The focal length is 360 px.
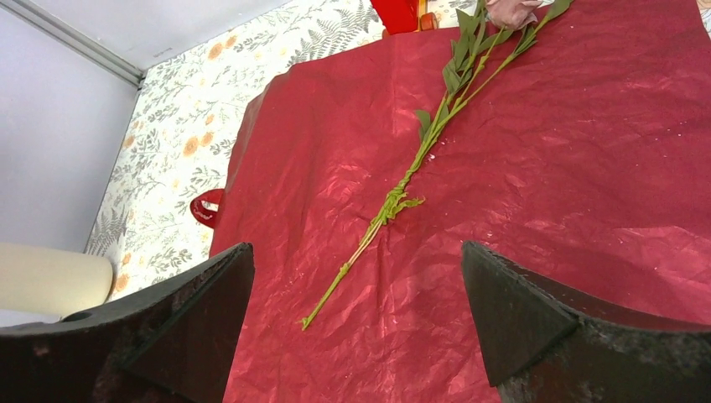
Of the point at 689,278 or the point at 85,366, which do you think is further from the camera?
the point at 689,278

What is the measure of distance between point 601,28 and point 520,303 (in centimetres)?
34.3

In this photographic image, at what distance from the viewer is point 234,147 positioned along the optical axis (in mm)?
529

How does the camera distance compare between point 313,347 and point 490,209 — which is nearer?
point 490,209

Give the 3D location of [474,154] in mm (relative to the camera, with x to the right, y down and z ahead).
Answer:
(109, -48, 342)

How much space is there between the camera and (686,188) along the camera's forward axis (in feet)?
0.83

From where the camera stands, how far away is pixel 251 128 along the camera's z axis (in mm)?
504

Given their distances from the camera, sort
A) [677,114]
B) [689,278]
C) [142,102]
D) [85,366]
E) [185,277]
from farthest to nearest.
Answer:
[142,102]
[677,114]
[689,278]
[185,277]
[85,366]

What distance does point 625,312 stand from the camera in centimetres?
7.6

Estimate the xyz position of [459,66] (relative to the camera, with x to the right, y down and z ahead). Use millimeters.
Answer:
(102, -142, 370)

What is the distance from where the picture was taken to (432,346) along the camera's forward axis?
0.992 feet

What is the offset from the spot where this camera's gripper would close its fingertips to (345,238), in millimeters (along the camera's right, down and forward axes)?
(-14, 16, 228)

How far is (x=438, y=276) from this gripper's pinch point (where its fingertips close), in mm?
188

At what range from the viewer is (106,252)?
0.63 metres

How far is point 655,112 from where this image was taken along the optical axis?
0.915ft

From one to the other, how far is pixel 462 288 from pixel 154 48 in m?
0.81

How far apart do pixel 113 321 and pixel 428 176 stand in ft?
1.03

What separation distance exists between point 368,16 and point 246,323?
42.2cm

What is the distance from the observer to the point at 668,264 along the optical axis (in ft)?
0.80

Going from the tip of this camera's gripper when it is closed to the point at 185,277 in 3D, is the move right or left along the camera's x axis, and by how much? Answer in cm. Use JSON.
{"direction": "left", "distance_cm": 4.8}

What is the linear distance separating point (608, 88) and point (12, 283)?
0.73 meters

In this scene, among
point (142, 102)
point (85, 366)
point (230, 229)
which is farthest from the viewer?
point (142, 102)

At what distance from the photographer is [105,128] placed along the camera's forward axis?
79.6 cm

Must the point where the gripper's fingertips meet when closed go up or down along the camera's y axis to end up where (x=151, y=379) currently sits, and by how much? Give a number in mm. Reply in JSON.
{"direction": "down", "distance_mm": 19}

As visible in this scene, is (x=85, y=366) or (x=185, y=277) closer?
(x=85, y=366)

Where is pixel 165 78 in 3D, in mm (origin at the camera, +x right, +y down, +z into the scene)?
(-399, -262, 742)

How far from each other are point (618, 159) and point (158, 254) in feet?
1.91
